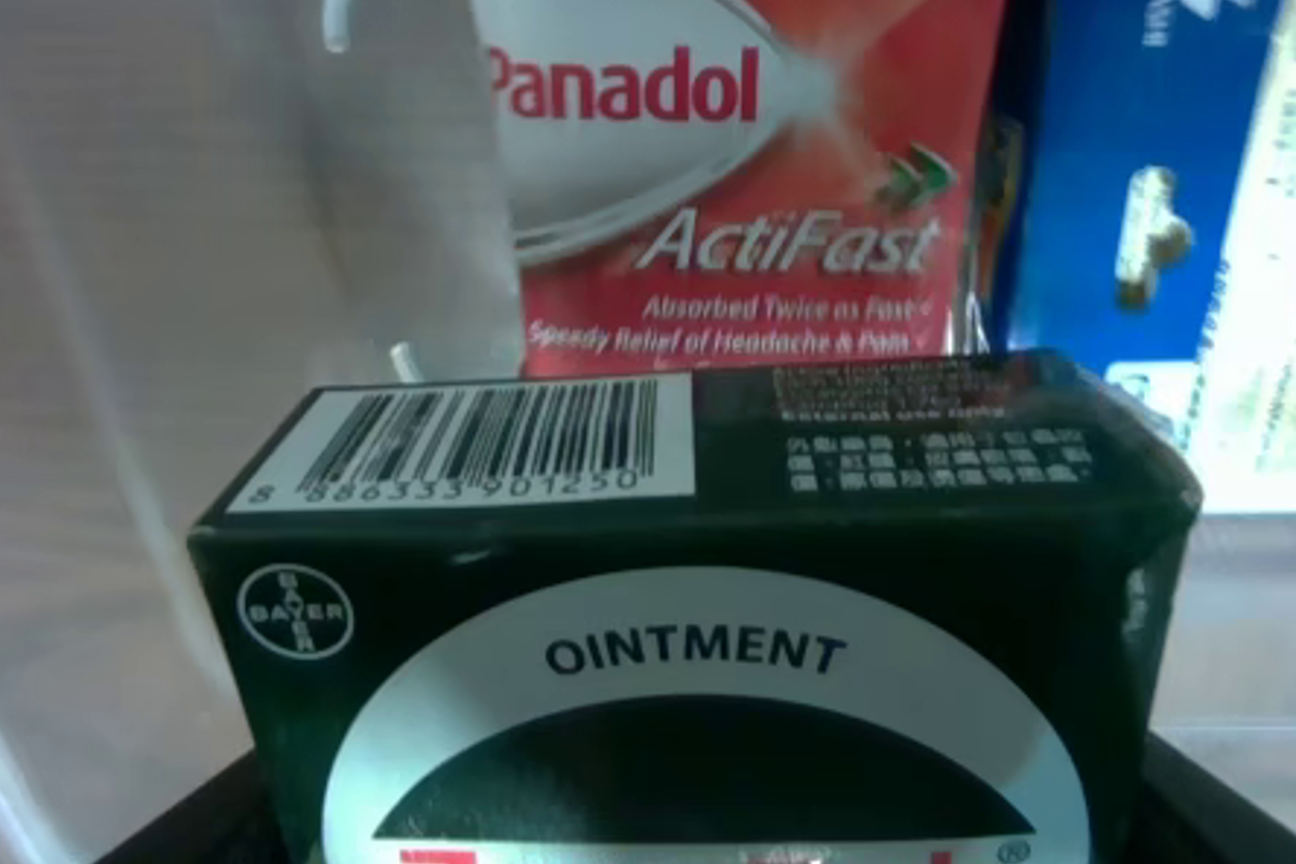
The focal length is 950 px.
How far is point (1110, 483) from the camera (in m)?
0.059
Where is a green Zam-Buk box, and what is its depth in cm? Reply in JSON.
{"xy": [693, 640], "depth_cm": 6.0}
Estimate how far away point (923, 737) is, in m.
0.062
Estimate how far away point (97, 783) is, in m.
0.252
